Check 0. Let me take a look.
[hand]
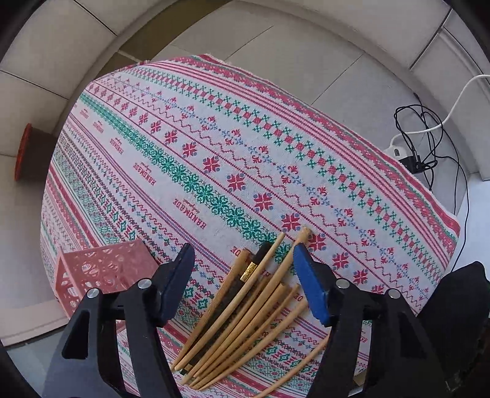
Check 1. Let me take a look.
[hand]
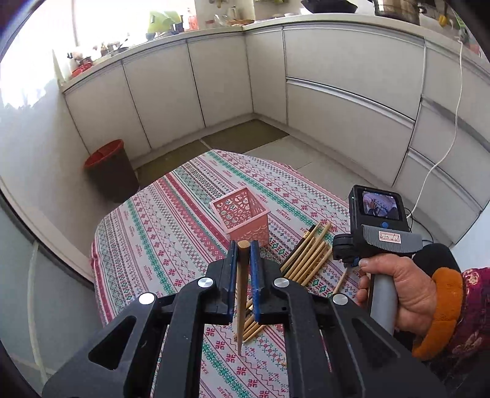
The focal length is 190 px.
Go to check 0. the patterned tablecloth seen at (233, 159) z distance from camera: 17cm
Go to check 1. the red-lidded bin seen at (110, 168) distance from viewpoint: 77cm
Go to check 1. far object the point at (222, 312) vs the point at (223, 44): the point at (223, 44)
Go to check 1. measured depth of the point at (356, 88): 58cm
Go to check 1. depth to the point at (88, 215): 64cm
